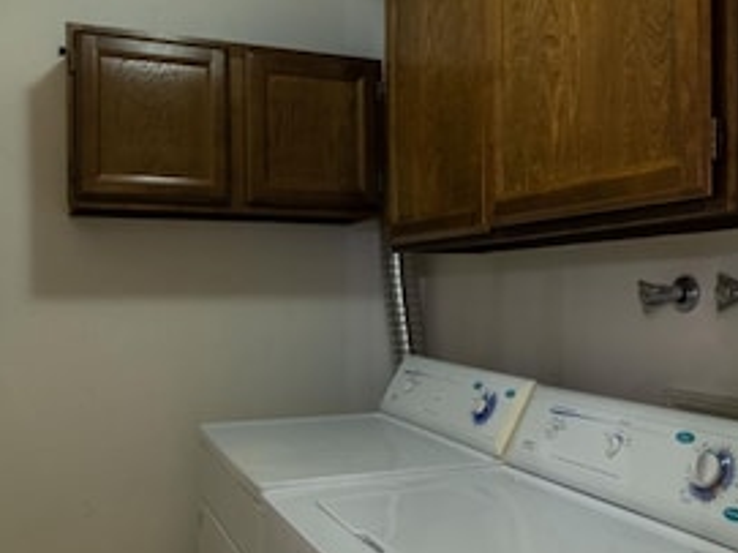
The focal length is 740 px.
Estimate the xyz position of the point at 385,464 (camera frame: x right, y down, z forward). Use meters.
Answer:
(0.04, 0.44, 1.70)

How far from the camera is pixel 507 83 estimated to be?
1.61m

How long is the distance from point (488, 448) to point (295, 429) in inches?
26.3

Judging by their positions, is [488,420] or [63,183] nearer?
[488,420]

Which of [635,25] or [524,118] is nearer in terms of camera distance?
[635,25]

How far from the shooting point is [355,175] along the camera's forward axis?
8.01ft

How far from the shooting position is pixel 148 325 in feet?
8.38

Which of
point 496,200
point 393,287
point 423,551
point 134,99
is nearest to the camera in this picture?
point 423,551

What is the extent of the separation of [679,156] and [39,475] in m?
2.18

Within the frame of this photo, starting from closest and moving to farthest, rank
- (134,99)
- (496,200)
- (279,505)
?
(279,505) < (496,200) < (134,99)

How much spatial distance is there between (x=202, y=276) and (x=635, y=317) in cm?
150

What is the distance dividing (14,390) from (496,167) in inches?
67.7

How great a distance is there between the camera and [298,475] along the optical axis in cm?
158

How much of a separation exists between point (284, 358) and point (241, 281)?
12.4 inches

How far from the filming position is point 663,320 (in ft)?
5.45

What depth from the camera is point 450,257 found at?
2.68m

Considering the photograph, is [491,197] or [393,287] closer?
[491,197]

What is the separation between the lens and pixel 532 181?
1.52 meters

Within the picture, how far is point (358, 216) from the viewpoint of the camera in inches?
99.6

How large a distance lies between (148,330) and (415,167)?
3.68 feet

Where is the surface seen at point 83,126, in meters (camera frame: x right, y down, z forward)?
(-0.83, -0.43, 2.24)

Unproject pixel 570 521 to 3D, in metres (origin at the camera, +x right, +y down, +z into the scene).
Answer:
(0.36, 0.43, 1.25)

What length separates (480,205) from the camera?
1.73m
